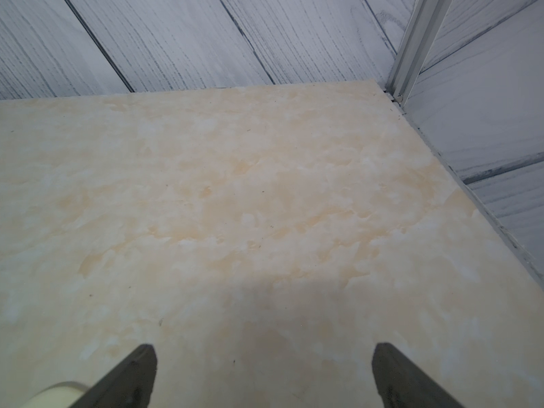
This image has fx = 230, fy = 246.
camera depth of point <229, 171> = 238 mm
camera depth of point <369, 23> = 340 mm
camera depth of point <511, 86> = 252 mm
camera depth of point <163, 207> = 209 mm
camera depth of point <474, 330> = 157 mm
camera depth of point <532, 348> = 152 mm
